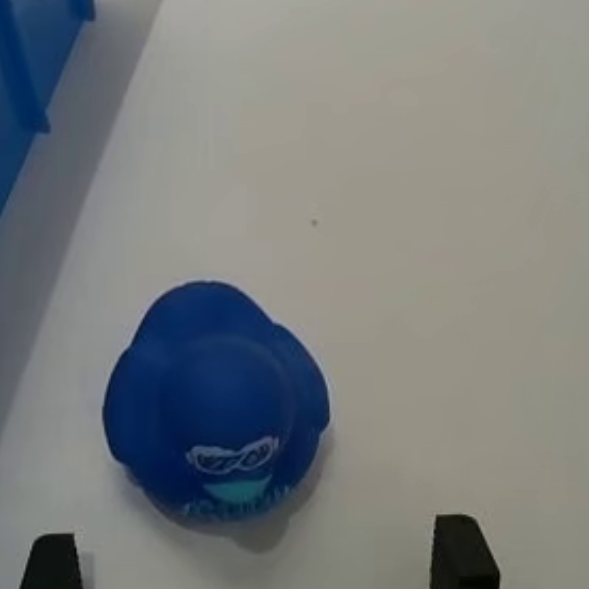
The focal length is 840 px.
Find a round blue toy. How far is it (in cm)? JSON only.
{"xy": [213, 398], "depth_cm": 15.1}
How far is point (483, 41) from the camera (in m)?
0.26
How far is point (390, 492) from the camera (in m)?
0.19
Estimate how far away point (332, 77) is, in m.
0.25
